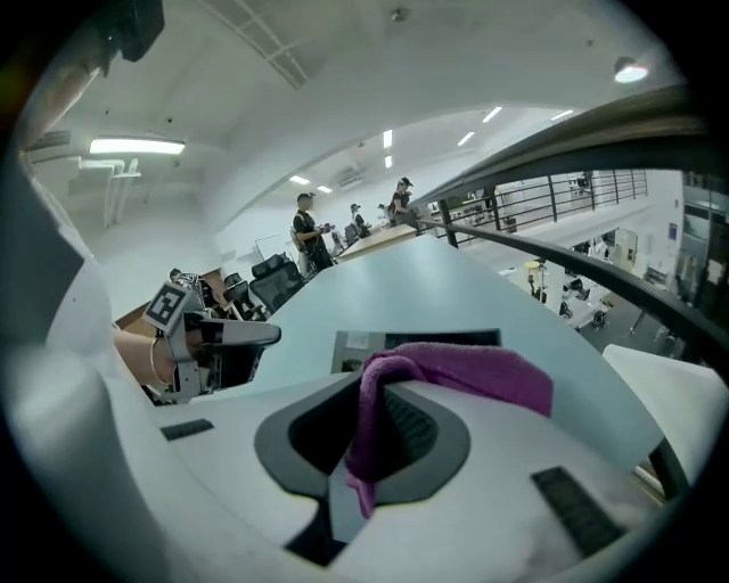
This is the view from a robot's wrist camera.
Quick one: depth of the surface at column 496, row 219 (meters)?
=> 2.16 m
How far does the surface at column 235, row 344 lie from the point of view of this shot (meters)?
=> 0.18 m
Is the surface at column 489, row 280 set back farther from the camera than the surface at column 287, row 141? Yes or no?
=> no
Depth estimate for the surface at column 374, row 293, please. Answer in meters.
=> 0.49 m
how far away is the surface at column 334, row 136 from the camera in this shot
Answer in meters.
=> 2.00 m
